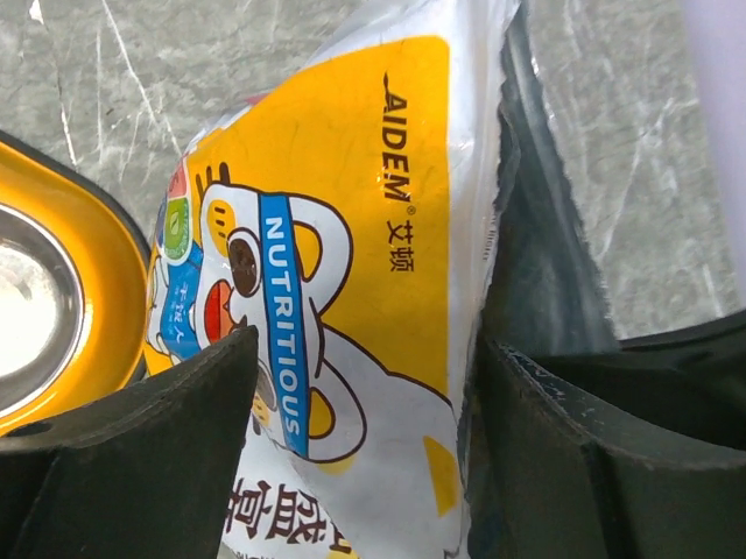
I need to know whether the yellow double bowl at pixel [20, 245] is less than 19 inches from the hand's fingertips. Write 1 for yes and 0 for no. 1
